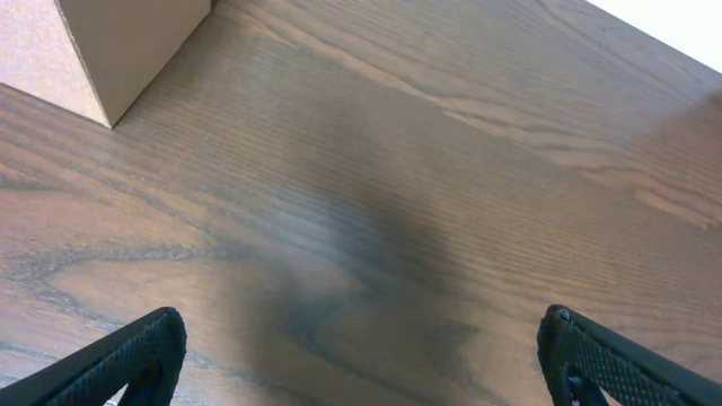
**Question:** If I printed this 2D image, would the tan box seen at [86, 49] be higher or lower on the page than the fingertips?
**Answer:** higher

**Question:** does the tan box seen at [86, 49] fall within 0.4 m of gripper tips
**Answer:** yep

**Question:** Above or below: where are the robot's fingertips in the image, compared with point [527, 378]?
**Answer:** above

